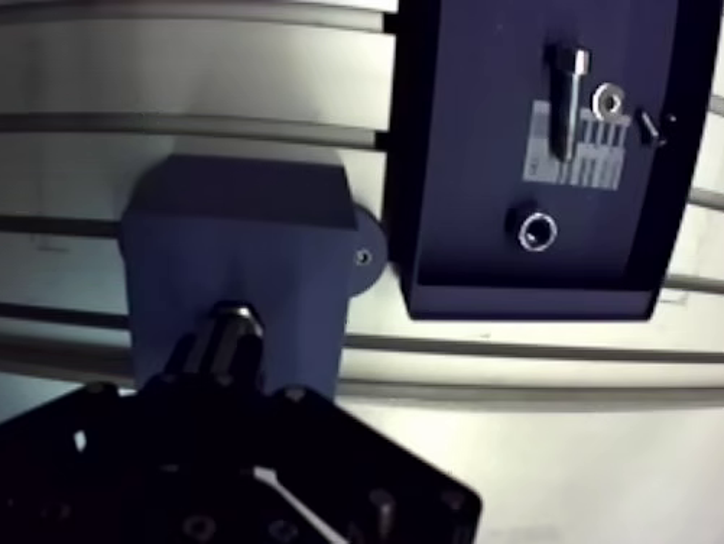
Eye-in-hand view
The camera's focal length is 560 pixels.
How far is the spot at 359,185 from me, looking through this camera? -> The spot at 359,185 is at a depth of 23.5 cm.
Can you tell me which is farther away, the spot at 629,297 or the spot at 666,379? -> Checking the spot at 629,297 against the spot at 666,379, the farther from the camera turns out to be the spot at 666,379.
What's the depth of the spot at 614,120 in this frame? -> From where the picture was taken, the spot at 614,120 is about 22.2 cm away.
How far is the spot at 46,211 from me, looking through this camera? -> By my estimate, the spot at 46,211 is 22.4 cm from the camera.
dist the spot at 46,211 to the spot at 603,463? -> Between the spot at 46,211 and the spot at 603,463, the distance is 34.9 cm.
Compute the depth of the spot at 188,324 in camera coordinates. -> The spot at 188,324 is at a depth of 17.9 cm.
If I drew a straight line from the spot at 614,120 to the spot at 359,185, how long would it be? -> As the crow flies, the spot at 614,120 to the spot at 359,185 is 11.9 cm.
